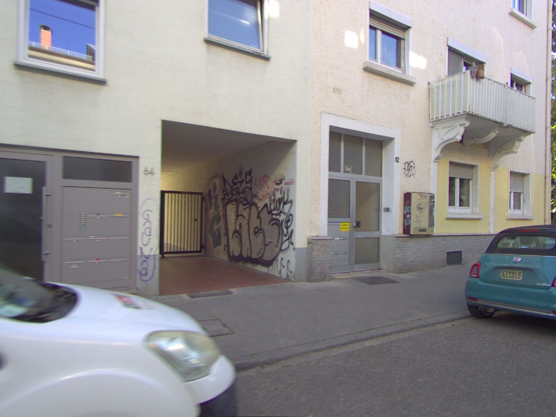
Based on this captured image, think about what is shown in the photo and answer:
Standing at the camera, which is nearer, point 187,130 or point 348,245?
point 187,130

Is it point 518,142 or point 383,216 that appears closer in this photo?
point 383,216

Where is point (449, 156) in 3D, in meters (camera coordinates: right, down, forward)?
(4.98, -1.44, 10.28)

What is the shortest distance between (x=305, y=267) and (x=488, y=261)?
10.6 feet

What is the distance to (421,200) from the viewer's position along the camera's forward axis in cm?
902

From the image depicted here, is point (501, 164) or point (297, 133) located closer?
point (297, 133)

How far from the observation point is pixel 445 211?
10030mm

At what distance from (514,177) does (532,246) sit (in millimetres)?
9294

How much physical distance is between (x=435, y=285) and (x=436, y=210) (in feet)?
9.65

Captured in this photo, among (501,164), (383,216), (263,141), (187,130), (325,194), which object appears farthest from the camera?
(501,164)

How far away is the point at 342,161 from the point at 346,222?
2.36 m

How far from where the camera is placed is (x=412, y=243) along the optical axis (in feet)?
29.6

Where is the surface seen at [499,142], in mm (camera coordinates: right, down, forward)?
(6904, -1972, 11117)

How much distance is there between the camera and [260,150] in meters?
8.19

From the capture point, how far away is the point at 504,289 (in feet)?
16.8

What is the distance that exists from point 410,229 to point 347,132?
9.34 feet

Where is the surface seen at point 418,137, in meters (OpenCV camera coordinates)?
(3.73, -1.82, 9.36)

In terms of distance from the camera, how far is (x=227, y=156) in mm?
9711

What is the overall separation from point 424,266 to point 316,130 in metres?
4.76

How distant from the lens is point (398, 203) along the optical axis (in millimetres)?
8944

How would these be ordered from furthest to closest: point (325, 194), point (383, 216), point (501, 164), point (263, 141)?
point (501, 164) > point (383, 216) > point (263, 141) > point (325, 194)

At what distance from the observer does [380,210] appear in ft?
29.6

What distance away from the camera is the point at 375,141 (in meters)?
9.14
